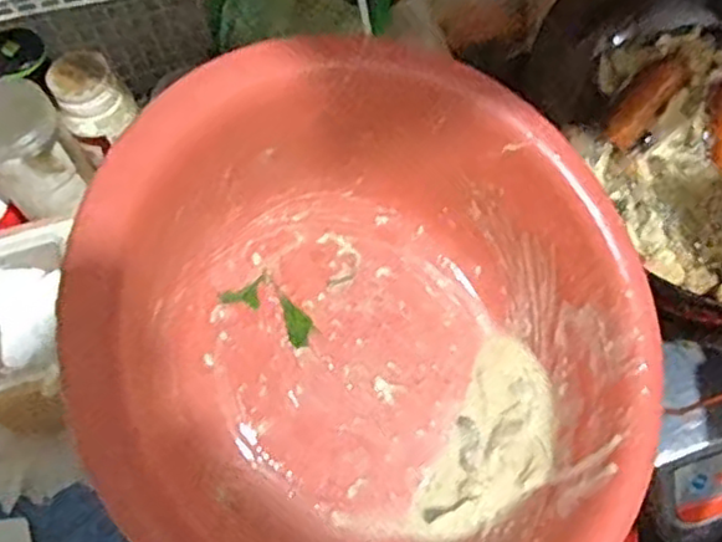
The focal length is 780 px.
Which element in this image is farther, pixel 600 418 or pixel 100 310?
pixel 600 418

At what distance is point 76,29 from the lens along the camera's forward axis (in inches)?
25.53

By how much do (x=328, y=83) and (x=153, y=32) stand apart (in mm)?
326

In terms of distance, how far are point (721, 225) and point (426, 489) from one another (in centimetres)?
29.4

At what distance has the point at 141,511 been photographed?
287mm

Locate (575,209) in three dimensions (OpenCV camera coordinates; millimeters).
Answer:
(115, -32, 408)

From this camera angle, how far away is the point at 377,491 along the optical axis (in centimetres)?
39.7

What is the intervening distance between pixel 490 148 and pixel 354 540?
21.3 cm

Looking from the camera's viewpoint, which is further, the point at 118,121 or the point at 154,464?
the point at 118,121

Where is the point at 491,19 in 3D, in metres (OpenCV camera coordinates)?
(0.118, -0.217, 0.708)

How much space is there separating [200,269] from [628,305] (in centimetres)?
21.9

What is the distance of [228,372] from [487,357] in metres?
0.147

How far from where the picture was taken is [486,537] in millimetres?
379

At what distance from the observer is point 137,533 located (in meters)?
0.283

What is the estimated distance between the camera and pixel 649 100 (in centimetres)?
60.2

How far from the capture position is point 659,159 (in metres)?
0.570

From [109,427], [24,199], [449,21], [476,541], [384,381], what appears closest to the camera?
[109,427]

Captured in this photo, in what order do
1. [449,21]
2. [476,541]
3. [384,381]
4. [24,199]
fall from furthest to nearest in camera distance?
[449,21]
[24,199]
[384,381]
[476,541]

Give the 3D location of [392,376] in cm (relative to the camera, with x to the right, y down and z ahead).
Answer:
(1.8, 5.8, 42.1)

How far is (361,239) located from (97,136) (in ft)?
0.742

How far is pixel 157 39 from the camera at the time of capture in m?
0.664

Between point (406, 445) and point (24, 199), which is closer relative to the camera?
point (406, 445)

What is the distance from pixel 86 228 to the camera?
1.002 feet
